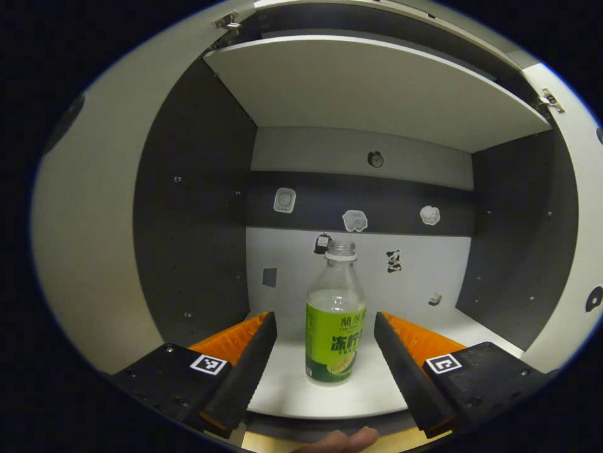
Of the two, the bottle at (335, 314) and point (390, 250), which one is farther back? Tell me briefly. Looks like point (390, 250).
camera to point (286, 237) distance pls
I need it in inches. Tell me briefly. 14.2 inches.
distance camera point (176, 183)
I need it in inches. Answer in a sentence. It's roughly 6.6 inches from the lens.
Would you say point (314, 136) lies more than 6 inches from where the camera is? yep
